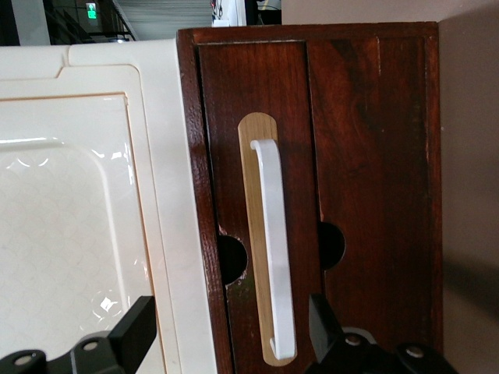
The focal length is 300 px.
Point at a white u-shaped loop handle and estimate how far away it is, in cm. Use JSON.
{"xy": [283, 343], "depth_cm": 21.8}
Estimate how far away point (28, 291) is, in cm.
22.2
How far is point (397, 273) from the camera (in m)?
0.259
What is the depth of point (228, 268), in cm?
23.8
